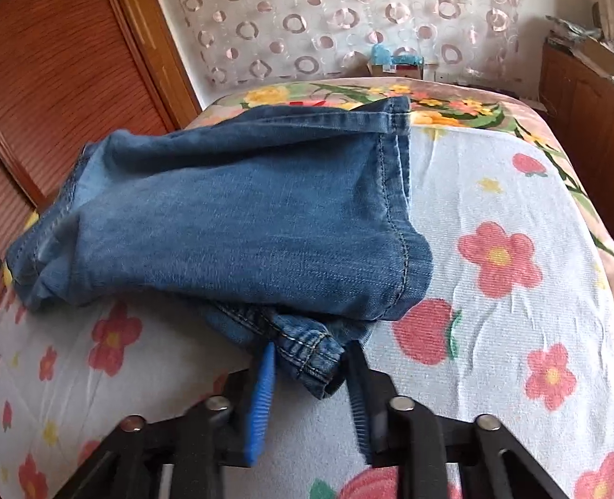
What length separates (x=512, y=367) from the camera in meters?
0.115

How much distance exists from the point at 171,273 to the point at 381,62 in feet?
5.678

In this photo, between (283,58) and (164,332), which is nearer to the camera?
(164,332)

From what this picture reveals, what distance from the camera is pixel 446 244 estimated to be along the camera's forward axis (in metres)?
0.170

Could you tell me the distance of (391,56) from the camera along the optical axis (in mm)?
1397

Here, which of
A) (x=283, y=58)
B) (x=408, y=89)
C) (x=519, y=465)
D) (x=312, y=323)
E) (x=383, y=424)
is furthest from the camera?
(x=283, y=58)

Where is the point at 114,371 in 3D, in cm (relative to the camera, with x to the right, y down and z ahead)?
(-12.9, 7.8, 15.5)

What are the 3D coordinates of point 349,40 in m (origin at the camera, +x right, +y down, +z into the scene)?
(0.246, -1.256, 1.442)

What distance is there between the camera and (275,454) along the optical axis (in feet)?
0.366

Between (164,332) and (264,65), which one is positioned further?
(264,65)

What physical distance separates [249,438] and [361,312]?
74 mm

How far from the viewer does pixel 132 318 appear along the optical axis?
7.11 inches

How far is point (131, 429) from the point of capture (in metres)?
0.059

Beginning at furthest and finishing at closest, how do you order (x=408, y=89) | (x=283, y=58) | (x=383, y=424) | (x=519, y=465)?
(x=283, y=58) → (x=408, y=89) → (x=383, y=424) → (x=519, y=465)

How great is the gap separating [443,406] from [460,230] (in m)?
0.111

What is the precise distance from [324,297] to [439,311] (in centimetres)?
6.6

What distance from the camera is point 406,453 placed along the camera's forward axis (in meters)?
0.057

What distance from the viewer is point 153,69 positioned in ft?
3.174

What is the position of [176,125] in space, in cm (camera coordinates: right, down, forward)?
(-58.1, -57.1, 117.2)

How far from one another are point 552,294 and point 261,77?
206.3 cm

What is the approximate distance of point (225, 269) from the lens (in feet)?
0.431

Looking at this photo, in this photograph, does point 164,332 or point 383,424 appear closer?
point 383,424

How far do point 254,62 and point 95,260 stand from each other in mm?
1981
